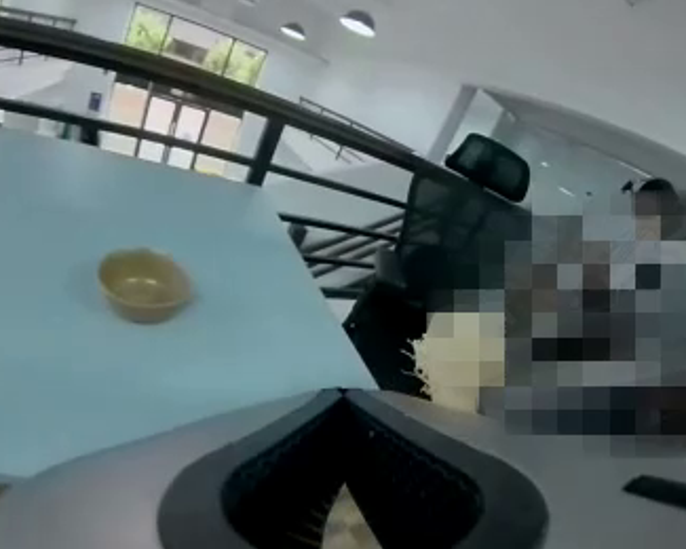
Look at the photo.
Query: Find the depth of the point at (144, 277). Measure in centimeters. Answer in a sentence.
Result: The point at (144, 277) is at a depth of 40 centimetres.
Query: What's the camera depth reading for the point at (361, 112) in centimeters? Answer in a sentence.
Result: Judging by eye, the point at (361, 112) is 560 centimetres from the camera.
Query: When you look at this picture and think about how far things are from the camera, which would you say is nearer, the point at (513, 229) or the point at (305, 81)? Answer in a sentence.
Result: Looking at the point at (513, 229) and the point at (305, 81), the camera sits closer to the point at (513, 229).
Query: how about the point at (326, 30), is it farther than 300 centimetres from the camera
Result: Yes
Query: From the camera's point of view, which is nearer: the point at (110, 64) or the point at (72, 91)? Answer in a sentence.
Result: Measured from the camera, the closer of the point at (110, 64) and the point at (72, 91) is the point at (110, 64).
